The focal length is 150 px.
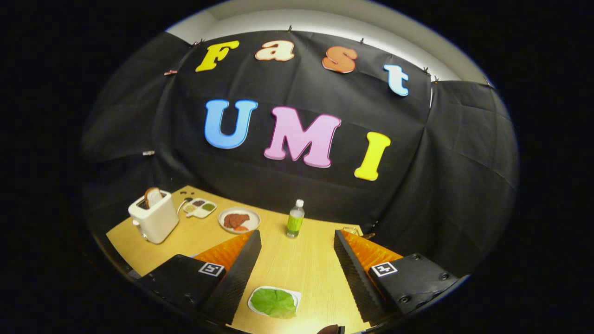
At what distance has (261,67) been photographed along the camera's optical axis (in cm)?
62.7

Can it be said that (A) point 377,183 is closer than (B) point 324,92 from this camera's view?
No

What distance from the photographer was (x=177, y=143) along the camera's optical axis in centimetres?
77.2

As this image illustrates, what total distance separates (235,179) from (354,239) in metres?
0.836

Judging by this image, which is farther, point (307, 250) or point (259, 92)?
point (259, 92)

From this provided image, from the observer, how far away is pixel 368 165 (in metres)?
0.793

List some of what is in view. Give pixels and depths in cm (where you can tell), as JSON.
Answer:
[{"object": "green bottle", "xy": [295, 218], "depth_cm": 58.6}, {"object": "white tray", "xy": [253, 299]}, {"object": "small compartment dish", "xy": [200, 208], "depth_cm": 64.6}, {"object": "leafy greens", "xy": [274, 302]}, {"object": "white toaster", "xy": [153, 217]}, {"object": "round plate", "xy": [239, 219], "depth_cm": 64.2}]

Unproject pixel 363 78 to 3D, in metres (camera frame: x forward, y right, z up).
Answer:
(0.640, 0.346, 0.605)

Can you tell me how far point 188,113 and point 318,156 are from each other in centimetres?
88.4

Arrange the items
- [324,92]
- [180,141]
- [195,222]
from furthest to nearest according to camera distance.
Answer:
[180,141]
[324,92]
[195,222]

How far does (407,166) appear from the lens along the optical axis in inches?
31.06

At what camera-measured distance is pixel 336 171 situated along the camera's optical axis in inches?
31.43

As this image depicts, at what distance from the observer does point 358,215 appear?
2.935 feet

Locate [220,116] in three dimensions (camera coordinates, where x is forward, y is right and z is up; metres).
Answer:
(0.710, -0.450, 0.365)

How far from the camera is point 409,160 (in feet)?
2.550

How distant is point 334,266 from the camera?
0.460 metres

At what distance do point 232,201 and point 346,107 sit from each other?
0.878 meters

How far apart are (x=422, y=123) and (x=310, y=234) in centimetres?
102.2
